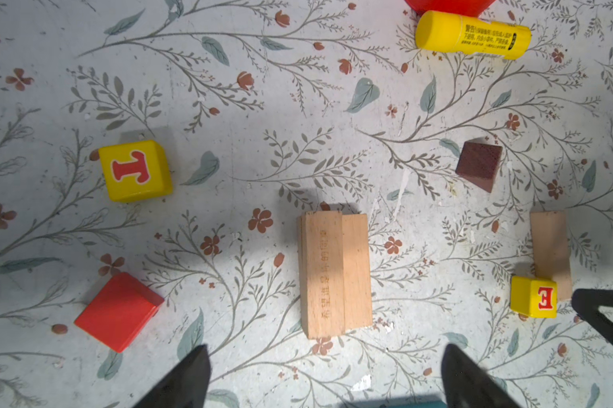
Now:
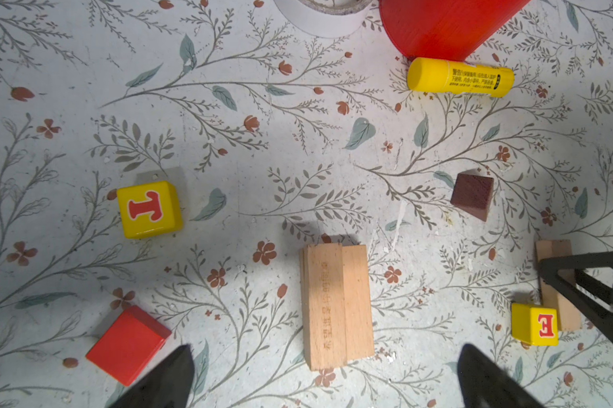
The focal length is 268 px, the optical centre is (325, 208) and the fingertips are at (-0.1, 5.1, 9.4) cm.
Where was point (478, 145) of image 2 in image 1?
[487, 112]
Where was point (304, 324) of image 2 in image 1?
[301, 294]
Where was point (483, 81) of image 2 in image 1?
[497, 40]
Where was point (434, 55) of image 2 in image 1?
[446, 9]
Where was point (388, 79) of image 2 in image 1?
[394, 36]
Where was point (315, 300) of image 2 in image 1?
[313, 270]
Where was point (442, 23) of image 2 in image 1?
out of view
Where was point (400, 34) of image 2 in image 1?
out of view
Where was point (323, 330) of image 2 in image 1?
[321, 299]
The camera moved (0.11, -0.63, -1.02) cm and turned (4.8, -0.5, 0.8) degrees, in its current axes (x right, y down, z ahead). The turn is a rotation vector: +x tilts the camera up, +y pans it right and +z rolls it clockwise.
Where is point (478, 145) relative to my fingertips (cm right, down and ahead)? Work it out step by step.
In image 1: (487, 112)
Lens distortion: small, but non-square pixels can throw off triangulation
Depth ≈ 25.9 cm
Right of the camera ≈ 14.8 cm
Down from the camera ≈ -5.6 cm
From the fingertips = (right, down, depth) − fingertips = (14.8, -5.6, 25.9) − (-0.1, 5.1, 9.4) = (14.9, -10.7, 16.5) cm
Is that point where the fingertips would close? no
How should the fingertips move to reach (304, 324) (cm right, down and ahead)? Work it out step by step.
In image 1: (301, 294)
Lens distortion: small
Without the rotation = (301, 294) rotated by (-4.8, 0.5, -0.8) degrees = (304, 320)
Parallax in y = 320 − 324 = -4 px, too small to triangulate
Depth ≈ 19.1 cm
Right of the camera ≈ -1.5 cm
Down from the camera ≈ 7.8 cm
From the fingertips = (right, down, depth) − fingertips = (-1.5, 7.8, 19.1) − (-0.1, 5.1, 9.4) = (-1.4, 2.7, 9.7) cm
Is that point where the fingertips would close? no
